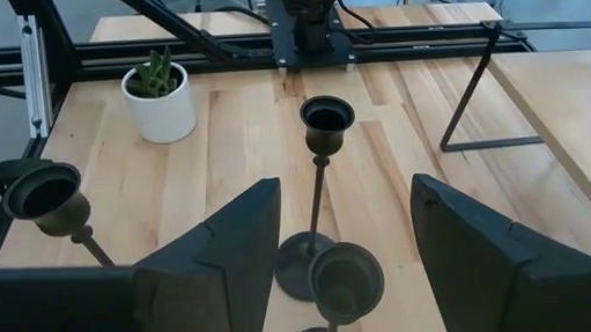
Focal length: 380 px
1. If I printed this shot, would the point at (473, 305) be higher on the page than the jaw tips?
No.
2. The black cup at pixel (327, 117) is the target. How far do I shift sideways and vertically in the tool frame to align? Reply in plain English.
Move 0.2 centimeters to the left and 2.3 centimeters down.
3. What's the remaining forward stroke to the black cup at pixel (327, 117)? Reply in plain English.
Approximately 12.8 centimeters.
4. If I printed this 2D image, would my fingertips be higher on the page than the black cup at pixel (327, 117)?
No.
